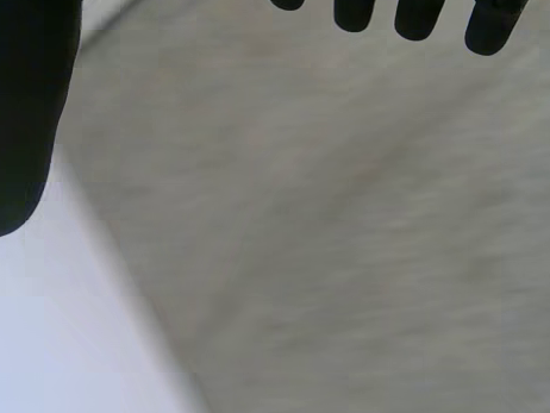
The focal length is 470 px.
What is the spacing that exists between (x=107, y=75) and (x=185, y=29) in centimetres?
16.7

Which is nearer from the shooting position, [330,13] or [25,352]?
[25,352]

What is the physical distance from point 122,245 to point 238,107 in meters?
0.28

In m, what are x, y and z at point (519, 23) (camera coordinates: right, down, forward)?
(0.329, -0.247, 0.626)

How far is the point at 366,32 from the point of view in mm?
697

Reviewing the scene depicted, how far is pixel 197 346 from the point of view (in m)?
0.63

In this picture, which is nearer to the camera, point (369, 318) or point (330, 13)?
point (369, 318)

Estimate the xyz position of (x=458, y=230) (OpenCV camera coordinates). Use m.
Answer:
(0.222, 0.029, 0.569)

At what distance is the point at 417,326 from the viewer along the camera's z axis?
0.55m

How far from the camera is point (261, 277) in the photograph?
0.63 metres

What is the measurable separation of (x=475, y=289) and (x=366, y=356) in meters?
0.15

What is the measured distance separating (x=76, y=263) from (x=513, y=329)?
0.55 m

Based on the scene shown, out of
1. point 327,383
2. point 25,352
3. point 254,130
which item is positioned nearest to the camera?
point 25,352

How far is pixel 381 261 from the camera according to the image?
0.59 m

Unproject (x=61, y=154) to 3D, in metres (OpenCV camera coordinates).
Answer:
(-0.381, -0.093, 0.827)

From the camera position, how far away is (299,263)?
0.62 m

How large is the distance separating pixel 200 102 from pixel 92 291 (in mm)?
336

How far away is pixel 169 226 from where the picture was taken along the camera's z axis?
0.70 m

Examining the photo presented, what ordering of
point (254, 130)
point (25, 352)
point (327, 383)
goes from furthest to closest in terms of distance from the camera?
point (254, 130) → point (327, 383) → point (25, 352)

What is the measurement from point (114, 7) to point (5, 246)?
565 mm

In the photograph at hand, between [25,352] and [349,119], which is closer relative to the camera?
[25,352]

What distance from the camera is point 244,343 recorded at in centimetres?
61.0

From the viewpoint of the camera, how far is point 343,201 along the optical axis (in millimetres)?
627
